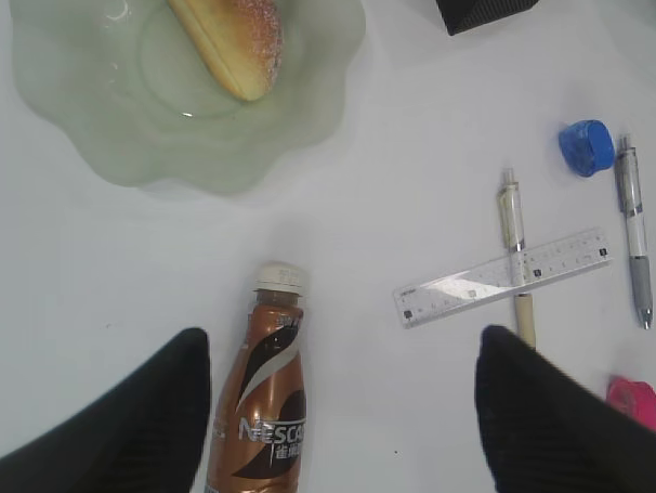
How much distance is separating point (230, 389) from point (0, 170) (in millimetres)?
220

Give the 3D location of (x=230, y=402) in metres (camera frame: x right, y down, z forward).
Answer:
(-0.061, 0.097, 0.339)

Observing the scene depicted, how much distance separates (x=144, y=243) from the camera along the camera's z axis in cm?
38.1

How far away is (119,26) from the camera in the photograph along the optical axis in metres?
0.374

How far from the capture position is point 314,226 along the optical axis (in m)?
0.392

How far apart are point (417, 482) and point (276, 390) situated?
139 mm

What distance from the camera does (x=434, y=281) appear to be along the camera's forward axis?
15.66 inches

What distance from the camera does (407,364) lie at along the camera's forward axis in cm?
39.6

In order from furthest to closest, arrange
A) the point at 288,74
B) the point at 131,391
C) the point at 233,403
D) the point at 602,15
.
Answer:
the point at 602,15, the point at 288,74, the point at 233,403, the point at 131,391

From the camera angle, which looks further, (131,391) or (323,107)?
(323,107)

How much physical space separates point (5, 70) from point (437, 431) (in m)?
0.401

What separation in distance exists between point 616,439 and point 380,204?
0.326m

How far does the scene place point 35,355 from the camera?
373mm

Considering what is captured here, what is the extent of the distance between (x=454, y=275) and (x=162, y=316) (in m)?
0.213

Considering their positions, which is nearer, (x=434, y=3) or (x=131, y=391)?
(x=131, y=391)

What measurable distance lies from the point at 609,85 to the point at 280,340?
0.321 m

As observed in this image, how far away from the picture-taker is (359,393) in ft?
1.287

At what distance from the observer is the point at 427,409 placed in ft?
1.300

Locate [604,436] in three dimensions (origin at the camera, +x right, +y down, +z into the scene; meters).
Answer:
(0.039, 0.027, 0.077)

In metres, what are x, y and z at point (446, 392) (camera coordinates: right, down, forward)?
(0.087, 0.108, 0.398)

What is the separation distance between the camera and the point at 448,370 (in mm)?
398

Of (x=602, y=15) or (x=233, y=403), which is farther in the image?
(x=602, y=15)

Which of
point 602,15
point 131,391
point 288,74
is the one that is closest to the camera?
point 131,391
